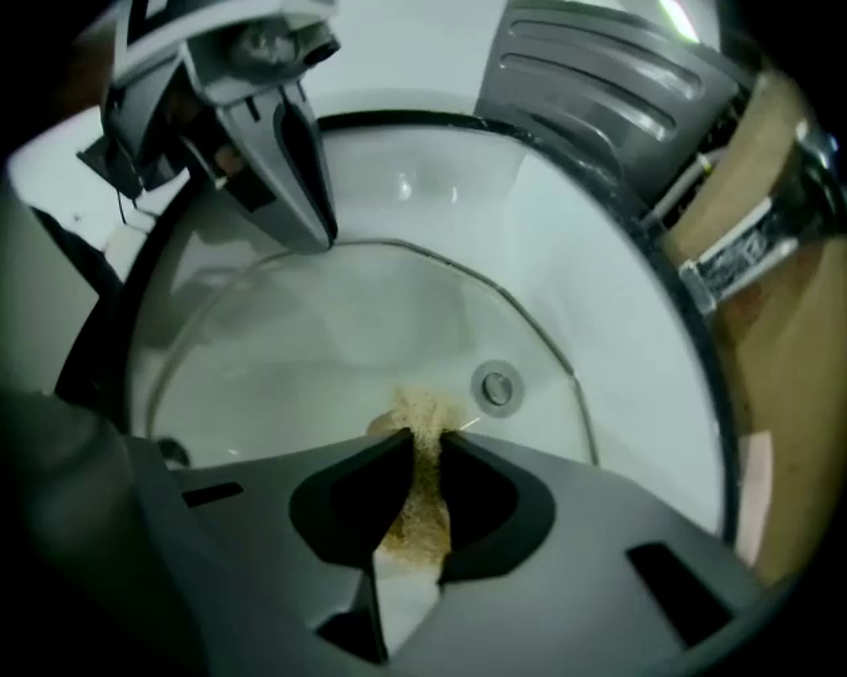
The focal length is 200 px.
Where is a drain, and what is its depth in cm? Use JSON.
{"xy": [495, 381], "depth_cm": 19.8}
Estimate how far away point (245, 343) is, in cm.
12.2
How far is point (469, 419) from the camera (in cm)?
17.5
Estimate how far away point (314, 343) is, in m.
0.14
